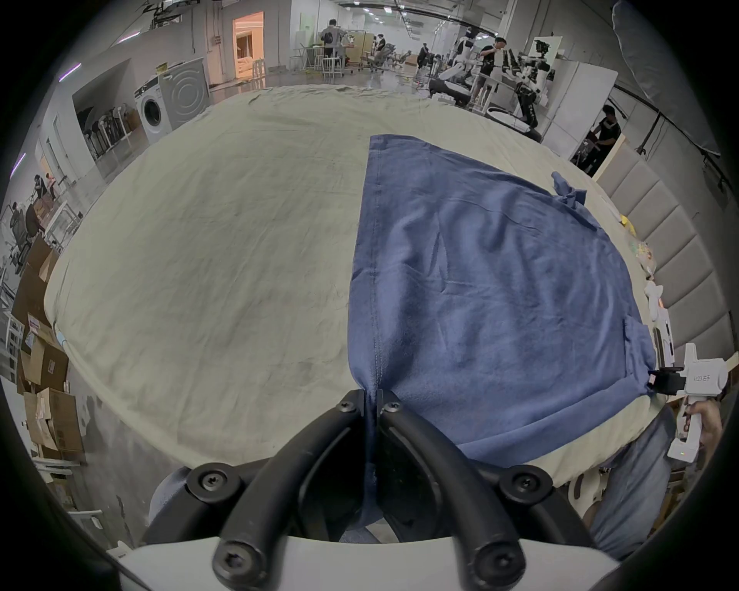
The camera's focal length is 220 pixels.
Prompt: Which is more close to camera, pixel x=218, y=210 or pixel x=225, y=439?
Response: Pixel x=225, y=439.

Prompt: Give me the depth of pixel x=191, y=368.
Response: ~5.3 inches.

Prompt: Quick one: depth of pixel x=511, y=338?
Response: ~6.9 inches.

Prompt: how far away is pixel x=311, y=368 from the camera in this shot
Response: ~6.0 inches.

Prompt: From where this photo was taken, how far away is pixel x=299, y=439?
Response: ~2.6 inches.

